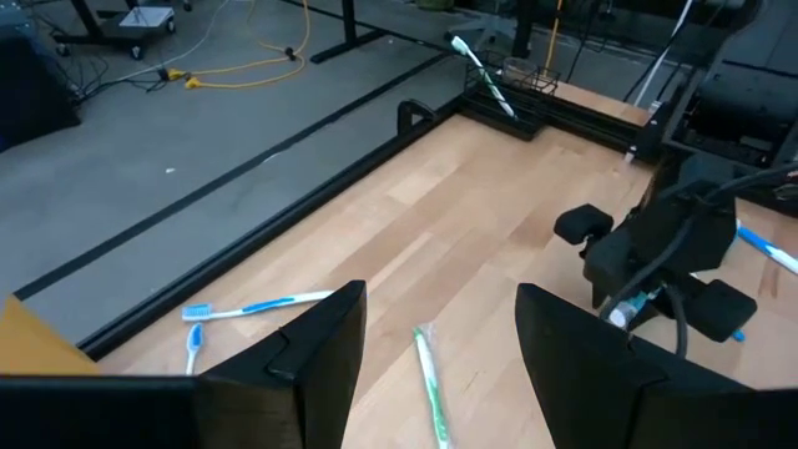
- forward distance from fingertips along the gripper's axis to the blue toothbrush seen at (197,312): 30.0 cm
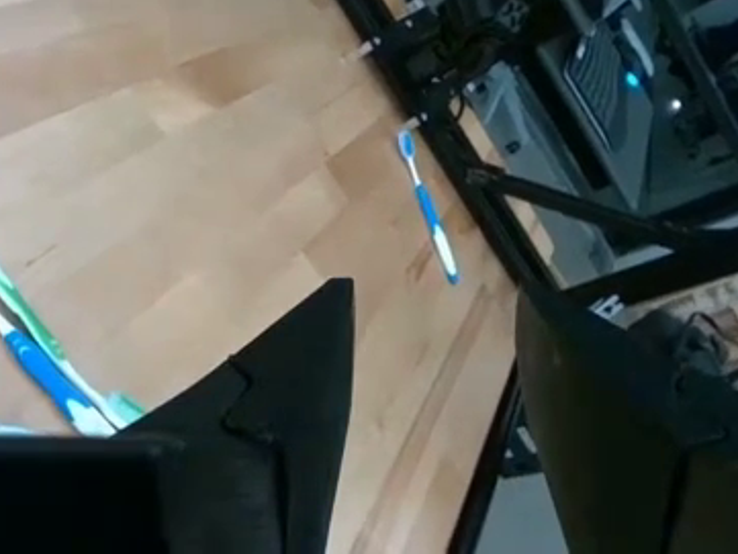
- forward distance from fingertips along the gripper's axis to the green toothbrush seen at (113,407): 22.8 cm
